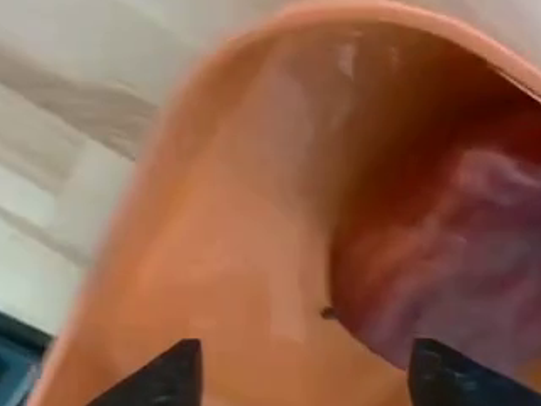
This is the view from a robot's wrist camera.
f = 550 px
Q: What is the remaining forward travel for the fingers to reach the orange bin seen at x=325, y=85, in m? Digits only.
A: 0.068
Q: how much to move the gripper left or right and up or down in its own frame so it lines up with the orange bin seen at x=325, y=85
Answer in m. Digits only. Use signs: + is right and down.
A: (0.005, -0.052)
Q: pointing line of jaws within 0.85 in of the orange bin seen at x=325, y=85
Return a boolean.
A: False
